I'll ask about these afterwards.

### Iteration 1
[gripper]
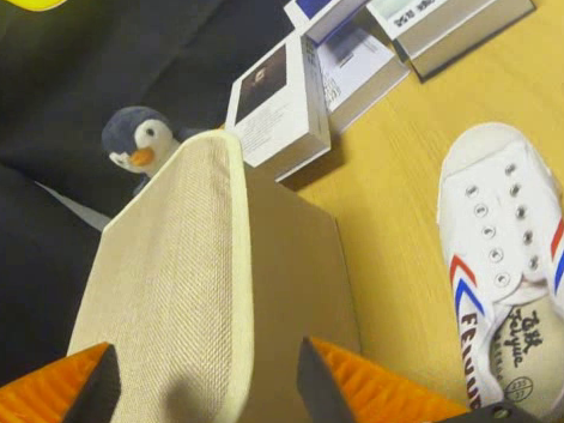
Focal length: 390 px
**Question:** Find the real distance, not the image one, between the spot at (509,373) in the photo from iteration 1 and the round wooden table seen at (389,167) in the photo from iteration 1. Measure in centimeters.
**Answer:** 25.9 centimetres


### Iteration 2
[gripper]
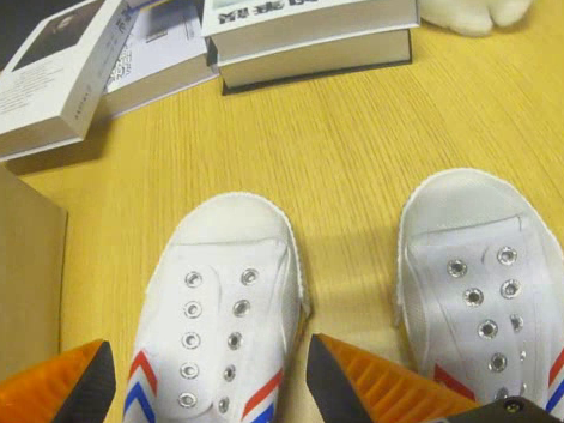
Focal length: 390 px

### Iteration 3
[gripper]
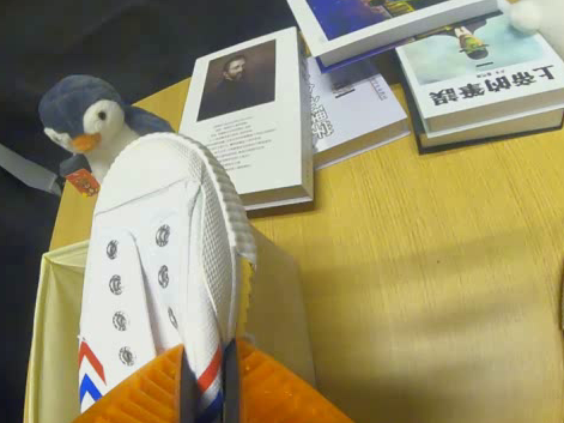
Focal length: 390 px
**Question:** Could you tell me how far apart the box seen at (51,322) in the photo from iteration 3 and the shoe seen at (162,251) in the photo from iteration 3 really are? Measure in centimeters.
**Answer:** 23.2 centimetres

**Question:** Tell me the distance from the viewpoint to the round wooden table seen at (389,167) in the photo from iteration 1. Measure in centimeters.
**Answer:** 38.7 centimetres


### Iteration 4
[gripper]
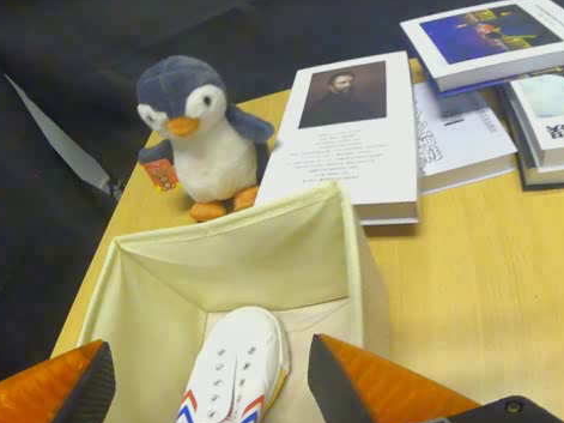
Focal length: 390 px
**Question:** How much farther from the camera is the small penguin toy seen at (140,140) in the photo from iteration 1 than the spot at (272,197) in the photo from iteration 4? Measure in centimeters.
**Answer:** 10.1 centimetres

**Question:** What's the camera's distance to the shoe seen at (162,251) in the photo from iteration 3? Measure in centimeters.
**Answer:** 14.1 centimetres

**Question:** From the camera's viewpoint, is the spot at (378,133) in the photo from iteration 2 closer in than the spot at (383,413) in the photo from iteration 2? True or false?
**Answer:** false

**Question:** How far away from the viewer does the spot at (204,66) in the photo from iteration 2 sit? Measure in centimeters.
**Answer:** 33.6 centimetres

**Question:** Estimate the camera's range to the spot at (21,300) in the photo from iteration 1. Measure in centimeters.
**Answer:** 76.7 centimetres

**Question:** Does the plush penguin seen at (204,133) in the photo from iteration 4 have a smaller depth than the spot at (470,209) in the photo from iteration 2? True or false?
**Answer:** false

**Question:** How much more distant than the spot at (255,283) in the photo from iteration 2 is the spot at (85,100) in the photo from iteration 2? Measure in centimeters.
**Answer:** 12.7 centimetres

